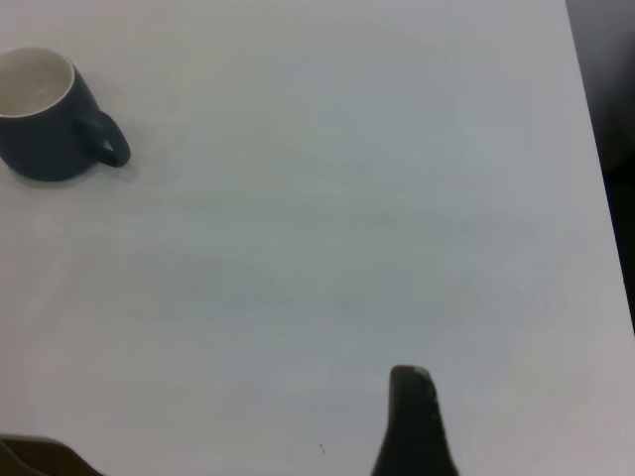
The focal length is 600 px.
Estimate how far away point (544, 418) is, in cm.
46.2
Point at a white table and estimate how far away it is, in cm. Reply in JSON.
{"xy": [328, 248], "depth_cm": 53.0}
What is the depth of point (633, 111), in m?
0.992
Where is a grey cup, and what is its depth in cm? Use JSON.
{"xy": [43, 117], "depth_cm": 48.7}
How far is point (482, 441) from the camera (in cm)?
45.3
